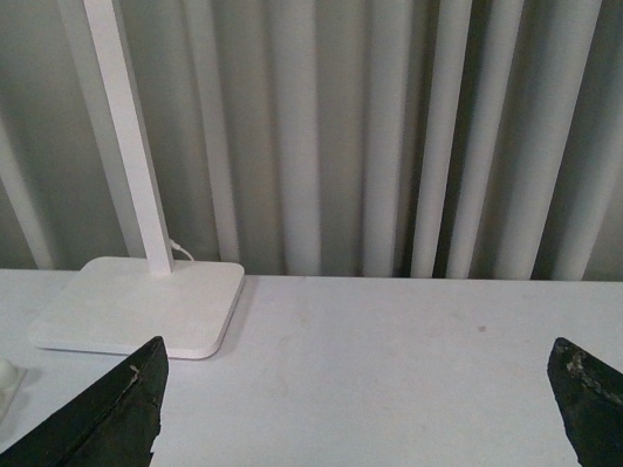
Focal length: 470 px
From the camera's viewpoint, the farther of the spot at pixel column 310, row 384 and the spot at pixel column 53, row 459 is the spot at pixel column 310, row 384.
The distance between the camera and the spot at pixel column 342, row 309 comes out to 0.538 m.
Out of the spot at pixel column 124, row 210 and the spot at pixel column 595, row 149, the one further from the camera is the spot at pixel column 124, row 210.
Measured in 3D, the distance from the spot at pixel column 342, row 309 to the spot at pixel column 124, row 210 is 0.306 m.
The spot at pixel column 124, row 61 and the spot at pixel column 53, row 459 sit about 0.440 m from each other.
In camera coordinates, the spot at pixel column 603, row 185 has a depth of 0.524 m.
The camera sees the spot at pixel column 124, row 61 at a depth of 0.436 m.
